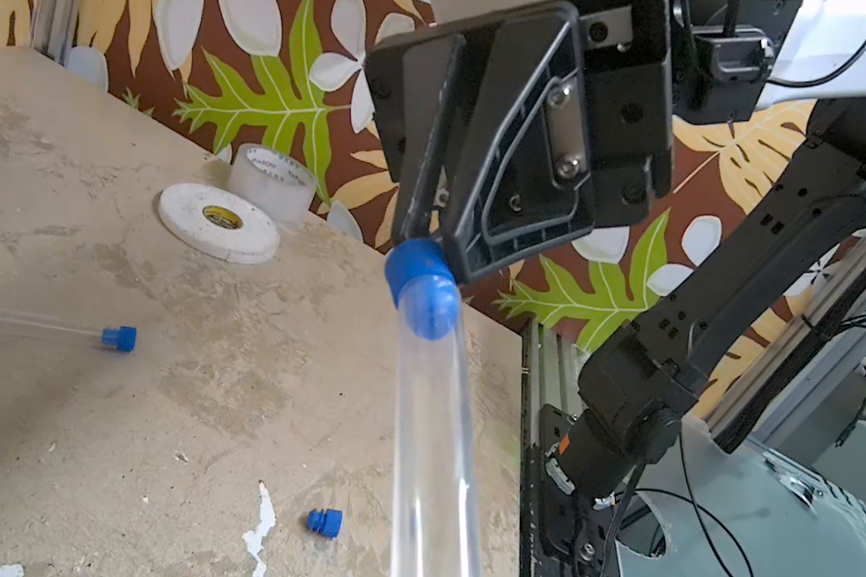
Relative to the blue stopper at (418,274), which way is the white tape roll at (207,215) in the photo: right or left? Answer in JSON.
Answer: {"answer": "left"}
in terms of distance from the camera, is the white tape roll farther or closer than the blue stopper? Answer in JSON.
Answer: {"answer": "farther"}
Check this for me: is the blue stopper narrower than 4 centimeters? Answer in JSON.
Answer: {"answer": true}
